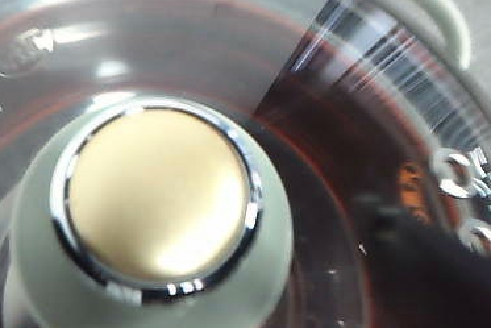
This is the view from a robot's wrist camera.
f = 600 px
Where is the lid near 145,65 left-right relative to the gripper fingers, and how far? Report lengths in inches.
left 0.5 inches
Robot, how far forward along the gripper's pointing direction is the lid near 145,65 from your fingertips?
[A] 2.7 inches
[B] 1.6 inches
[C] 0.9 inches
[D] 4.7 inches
[D]
